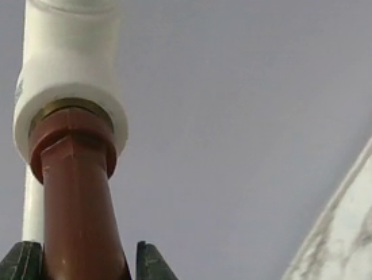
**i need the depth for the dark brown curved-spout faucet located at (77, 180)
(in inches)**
5.4 in

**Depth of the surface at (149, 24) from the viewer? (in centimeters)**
58.2 cm

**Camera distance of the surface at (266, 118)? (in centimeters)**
68.6 cm

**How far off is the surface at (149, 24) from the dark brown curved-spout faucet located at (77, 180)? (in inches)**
18.3 in

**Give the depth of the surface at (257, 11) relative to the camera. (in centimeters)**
58.5 cm

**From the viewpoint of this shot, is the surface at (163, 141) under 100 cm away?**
yes

